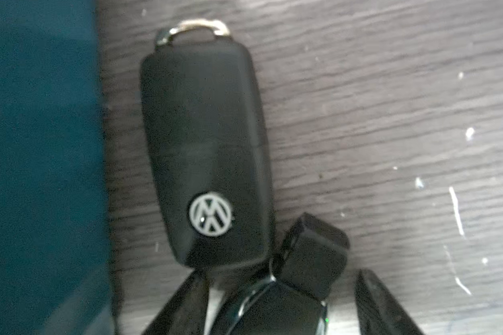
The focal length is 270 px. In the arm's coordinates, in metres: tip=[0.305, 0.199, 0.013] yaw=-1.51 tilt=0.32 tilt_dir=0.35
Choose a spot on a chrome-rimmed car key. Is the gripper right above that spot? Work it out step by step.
Chrome-rimmed car key: at (270, 328)
Spot straight below the gripper: (293, 281)
Error right in the image ≈ -0.005 m
Error up in the image ≈ -0.004 m
Image right, in the arm's axes = (cos(yaw), sin(yaw)) = (cos(-1.51), sin(-1.51)) = (0.061, -0.998)
Image up, in the arm's axes = (-sin(yaw), cos(yaw)) = (0.998, 0.061)
Move = error right * image right + error up * image up = -0.005 * (0.061, -0.998) + (-0.004) * (0.998, 0.061) = (-0.004, 0.005) m
Target = tip + move = (0.305, 0.199) + (-0.004, 0.005) = (0.301, 0.204) m
Distance to move = sqrt((-0.004)^2 + 0.005^2) = 0.006 m
Lined up (within 0.02 m)? 0.006 < 0.02, so yes
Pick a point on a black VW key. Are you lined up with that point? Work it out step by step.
Black VW key: at (208, 157)
Spot straight below the gripper: (293, 281)
Error right in the image ≈ -0.023 m
Error up in the image ≈ 0.045 m
Image right, in the arm's axes = (cos(yaw), sin(yaw)) = (cos(-1.51), sin(-1.51)) = (0.061, -0.998)
Image up, in the arm's axes = (-sin(yaw), cos(yaw)) = (0.998, 0.061)
Move = error right * image right + error up * image up = -0.023 * (0.061, -0.998) + 0.045 * (0.998, 0.061) = (0.044, 0.026) m
Target = tip + move = (0.305, 0.199) + (0.044, 0.026) = (0.349, 0.225) m
Distance to move = sqrt(0.044^2 + 0.026^2) = 0.051 m
Lined up (within 0.02 m)? 0.051 >= 0.02, so no
